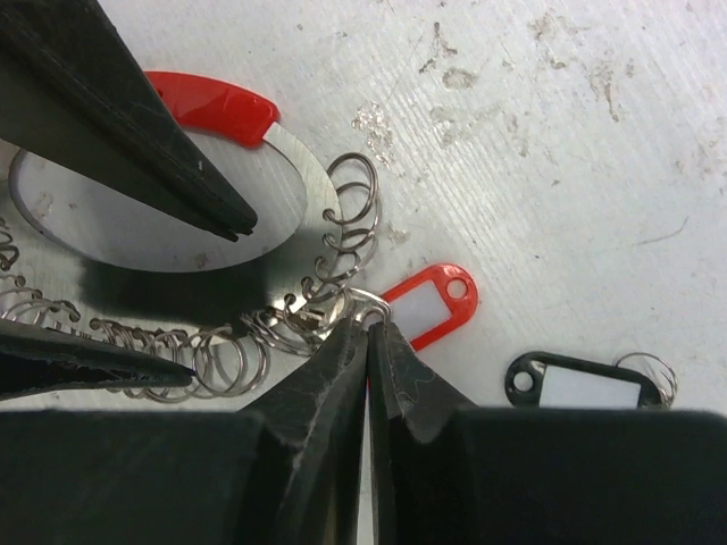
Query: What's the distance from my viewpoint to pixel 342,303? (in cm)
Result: Pixel 342,303 is at a depth of 16.8 centimeters.
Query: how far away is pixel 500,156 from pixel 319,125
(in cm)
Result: The estimated distance from pixel 500,156 to pixel 319,125 is 6.1 centimeters.
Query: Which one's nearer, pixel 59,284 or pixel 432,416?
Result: Between pixel 59,284 and pixel 432,416, the one more in the foreground is pixel 432,416.
